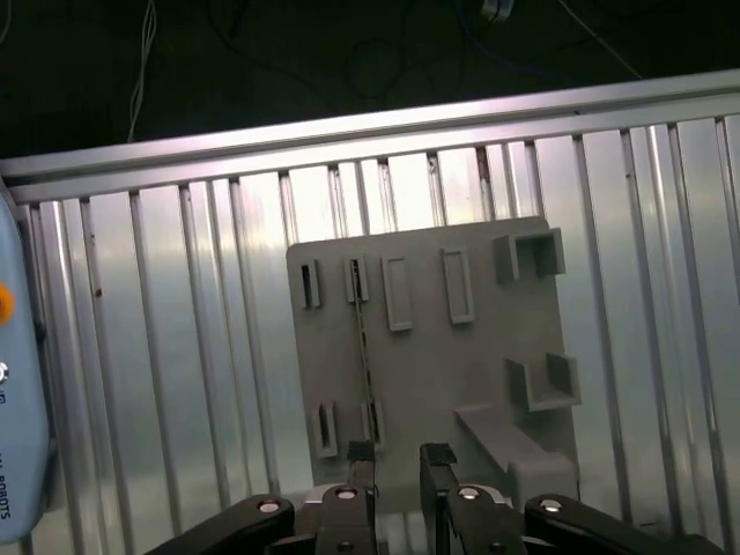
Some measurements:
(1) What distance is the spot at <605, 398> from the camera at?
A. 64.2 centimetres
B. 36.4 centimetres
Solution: B
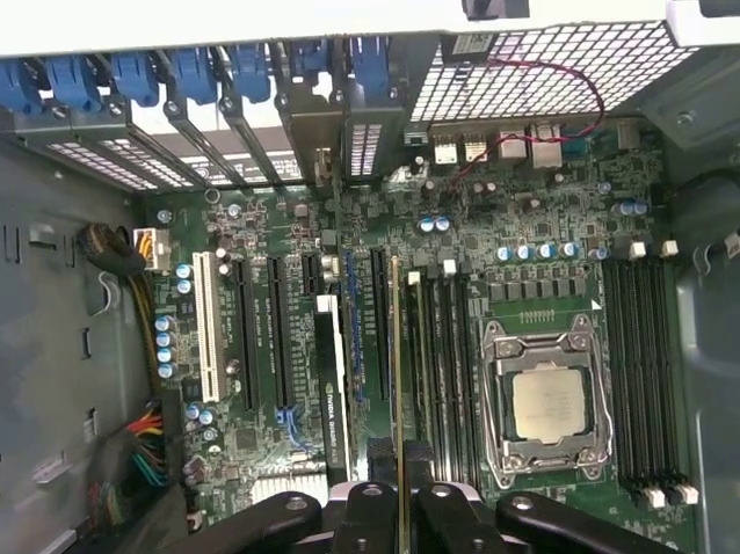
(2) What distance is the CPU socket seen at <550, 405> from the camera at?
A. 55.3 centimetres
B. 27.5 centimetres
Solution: B
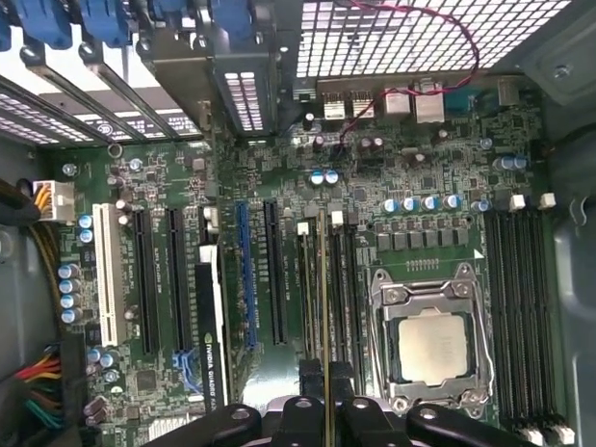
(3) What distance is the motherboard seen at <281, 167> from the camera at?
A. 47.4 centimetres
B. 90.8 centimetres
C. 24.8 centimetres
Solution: C
